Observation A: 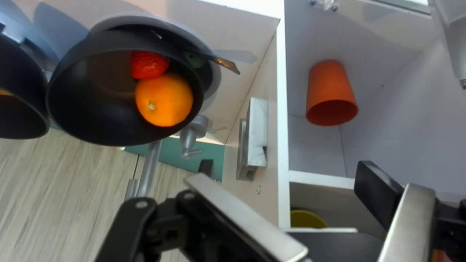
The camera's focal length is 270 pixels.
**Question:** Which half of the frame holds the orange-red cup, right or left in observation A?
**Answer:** Right.

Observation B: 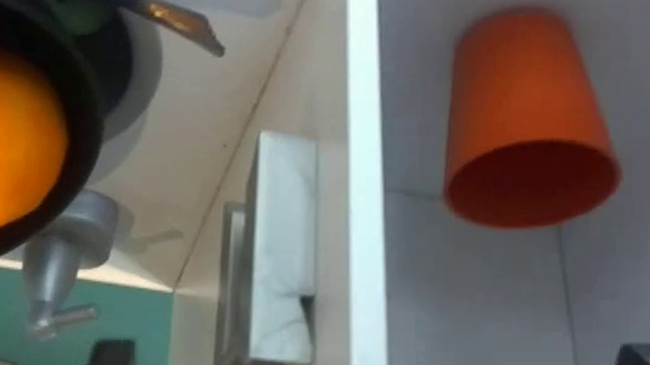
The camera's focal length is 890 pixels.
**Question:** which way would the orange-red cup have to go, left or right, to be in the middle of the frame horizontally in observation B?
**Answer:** Left.

